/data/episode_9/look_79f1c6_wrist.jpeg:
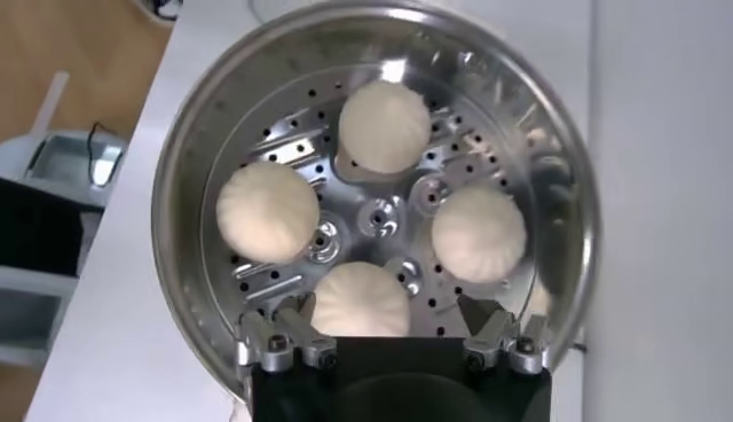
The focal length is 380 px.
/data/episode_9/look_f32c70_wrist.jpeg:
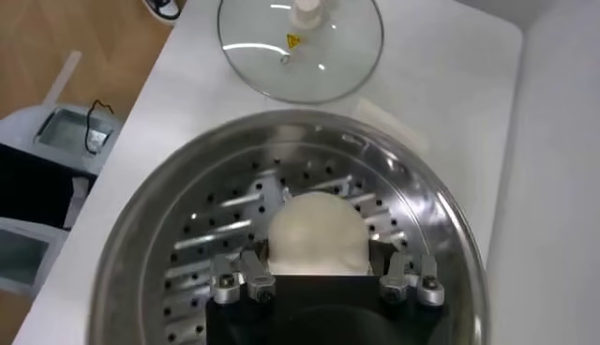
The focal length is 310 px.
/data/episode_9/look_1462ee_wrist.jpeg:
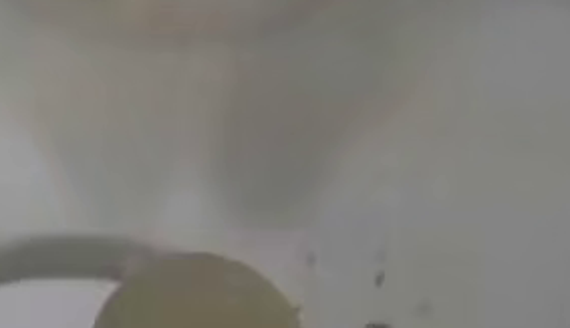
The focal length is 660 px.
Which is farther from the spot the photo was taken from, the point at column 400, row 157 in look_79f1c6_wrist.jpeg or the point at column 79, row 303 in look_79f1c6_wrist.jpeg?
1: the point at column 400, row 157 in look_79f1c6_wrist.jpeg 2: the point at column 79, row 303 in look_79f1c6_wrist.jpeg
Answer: 2
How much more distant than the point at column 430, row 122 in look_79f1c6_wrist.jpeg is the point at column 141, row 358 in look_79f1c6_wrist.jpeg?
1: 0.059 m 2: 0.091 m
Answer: 2
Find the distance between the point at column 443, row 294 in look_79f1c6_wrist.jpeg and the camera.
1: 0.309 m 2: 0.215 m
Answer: 1
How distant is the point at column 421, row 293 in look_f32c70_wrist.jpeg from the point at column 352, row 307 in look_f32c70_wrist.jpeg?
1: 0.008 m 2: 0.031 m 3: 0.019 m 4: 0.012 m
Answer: 2
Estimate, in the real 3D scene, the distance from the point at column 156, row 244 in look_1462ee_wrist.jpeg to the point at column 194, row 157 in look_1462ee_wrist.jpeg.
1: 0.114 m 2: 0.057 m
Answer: 2
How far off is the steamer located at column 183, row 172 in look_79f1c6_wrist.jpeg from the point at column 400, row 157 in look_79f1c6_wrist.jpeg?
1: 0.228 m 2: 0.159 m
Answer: 2
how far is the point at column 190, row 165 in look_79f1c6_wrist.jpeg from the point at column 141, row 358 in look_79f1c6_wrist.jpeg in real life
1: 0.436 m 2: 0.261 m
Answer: 2
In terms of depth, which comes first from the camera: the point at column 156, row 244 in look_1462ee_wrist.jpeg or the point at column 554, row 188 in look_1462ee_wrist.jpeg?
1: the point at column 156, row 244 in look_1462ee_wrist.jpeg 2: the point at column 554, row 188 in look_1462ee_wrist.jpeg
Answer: 1
